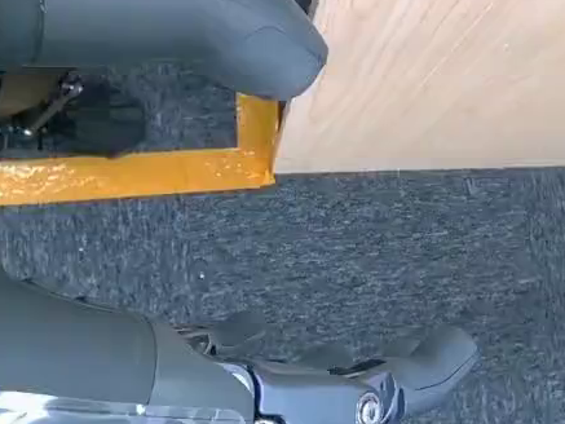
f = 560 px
Guess how far pixel (525, 420) is from the lens.
78.1 cm.
So how far away from us is pixel (5, 136) in this picture?
78.3 cm.
What distance is pixel (51, 157) from the camera at?
79.9 cm.
camera to pixel (228, 238) distance pls
79.6 cm.
i need the depth for pixel (185, 179)
80.6 cm.
Give me the depth of pixel (316, 323).
78.5 cm.
What's the z-distance of pixel (380, 203) from the camera?
81.5 cm.
